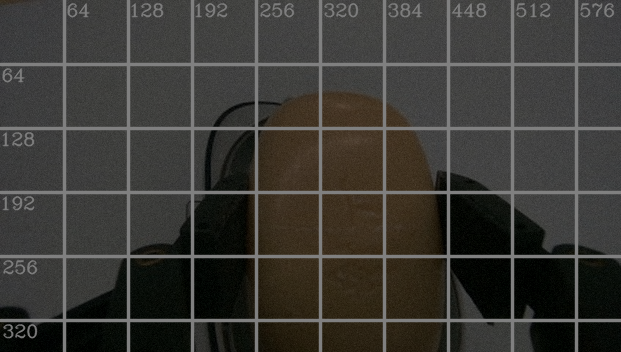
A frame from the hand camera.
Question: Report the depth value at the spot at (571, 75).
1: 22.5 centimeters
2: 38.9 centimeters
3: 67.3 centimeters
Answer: 1

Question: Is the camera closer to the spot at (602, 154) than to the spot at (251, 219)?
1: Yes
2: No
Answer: 2

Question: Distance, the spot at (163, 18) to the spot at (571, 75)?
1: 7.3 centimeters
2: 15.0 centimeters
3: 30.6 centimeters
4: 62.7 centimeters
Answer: 3

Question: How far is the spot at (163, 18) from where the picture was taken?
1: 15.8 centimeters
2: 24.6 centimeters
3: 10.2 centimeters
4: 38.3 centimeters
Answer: 2

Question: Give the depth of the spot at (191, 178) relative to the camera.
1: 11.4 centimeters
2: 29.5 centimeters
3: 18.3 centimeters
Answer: 3

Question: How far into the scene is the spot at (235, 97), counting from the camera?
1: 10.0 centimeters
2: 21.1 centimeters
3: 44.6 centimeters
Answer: 2

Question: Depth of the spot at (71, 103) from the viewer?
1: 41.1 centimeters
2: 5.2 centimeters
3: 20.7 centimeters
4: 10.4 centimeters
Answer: 3

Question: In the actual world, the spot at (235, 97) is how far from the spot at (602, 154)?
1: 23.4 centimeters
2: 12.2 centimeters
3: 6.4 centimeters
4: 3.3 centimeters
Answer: 1

